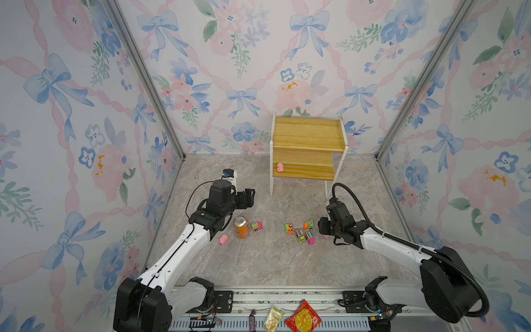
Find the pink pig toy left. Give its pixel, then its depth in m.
(224, 238), 0.891 m
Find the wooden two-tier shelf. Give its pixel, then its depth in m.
(314, 148), 0.797 m
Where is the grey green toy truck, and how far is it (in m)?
(301, 235), 0.888 m
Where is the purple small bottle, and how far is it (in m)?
(252, 311), 0.735 m
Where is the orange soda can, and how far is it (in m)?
(241, 226), 0.835 m
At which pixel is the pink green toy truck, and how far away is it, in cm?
(256, 226), 91.7 cm
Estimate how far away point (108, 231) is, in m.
0.676
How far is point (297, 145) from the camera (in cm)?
81.0
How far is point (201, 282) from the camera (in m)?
0.662
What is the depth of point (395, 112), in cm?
104.5
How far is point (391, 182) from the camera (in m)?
1.170
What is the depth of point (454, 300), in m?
0.419
